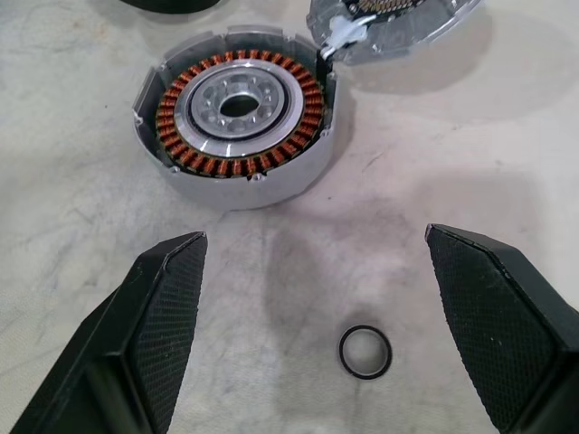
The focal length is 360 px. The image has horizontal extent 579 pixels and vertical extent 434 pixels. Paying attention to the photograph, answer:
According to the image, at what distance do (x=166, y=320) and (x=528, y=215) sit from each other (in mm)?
152

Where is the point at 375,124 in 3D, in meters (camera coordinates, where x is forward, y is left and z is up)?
(0.178, -0.045, 0.046)

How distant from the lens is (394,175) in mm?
165

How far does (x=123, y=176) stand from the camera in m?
0.170

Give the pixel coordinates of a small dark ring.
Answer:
(366, 351)

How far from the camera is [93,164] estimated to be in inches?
6.84

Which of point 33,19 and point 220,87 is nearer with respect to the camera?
point 220,87

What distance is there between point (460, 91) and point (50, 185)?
0.686ft

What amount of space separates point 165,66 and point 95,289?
4.19 inches

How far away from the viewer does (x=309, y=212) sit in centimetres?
16.0

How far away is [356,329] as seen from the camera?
134 millimetres

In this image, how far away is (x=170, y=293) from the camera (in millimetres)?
73

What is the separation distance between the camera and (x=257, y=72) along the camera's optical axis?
0.163 m

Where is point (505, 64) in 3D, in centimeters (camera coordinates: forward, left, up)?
(18.5, -11.5, 7.9)

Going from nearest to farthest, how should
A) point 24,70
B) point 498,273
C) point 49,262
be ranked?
point 498,273 < point 49,262 < point 24,70

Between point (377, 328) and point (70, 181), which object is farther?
point (70, 181)

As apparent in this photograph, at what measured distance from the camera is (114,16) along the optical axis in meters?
0.229

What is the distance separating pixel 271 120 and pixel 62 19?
18.0 cm
